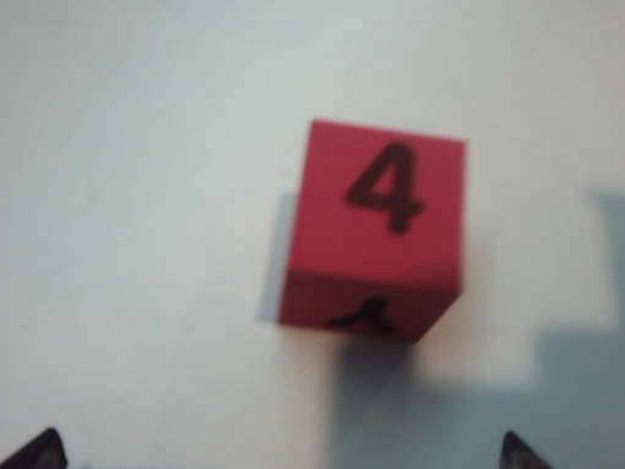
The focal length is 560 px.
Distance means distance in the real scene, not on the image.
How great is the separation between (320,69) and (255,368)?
13.5cm

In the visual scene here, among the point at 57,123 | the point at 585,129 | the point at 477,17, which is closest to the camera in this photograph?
the point at 57,123

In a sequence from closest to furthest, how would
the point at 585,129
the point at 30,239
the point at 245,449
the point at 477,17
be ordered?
the point at 245,449 → the point at 30,239 → the point at 585,129 → the point at 477,17

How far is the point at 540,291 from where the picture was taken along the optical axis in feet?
0.687

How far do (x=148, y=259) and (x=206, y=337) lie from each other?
0.119ft

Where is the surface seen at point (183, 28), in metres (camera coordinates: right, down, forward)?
(-0.057, -0.092, 0.252)

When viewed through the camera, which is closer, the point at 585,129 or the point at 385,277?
the point at 385,277

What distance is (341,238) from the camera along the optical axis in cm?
15.6

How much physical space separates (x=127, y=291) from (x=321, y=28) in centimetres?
14.8

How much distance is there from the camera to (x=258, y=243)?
209mm

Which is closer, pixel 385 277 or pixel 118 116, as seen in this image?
pixel 385 277

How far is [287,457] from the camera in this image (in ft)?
0.581

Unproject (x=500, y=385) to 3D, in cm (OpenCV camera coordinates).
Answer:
(6.5, 5.2, 19.2)

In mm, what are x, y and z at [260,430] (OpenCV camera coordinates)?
(-17, 62, 180)

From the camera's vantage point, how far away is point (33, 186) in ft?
0.694

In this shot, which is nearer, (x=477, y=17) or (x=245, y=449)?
(x=245, y=449)

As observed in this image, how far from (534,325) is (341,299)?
8.3 centimetres

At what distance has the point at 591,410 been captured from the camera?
7.51 inches

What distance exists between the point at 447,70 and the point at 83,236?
17.1 centimetres

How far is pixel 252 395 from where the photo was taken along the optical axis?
18.4 cm

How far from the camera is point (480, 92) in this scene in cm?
25.1

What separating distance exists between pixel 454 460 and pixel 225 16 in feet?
0.683

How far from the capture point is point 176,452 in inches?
6.90
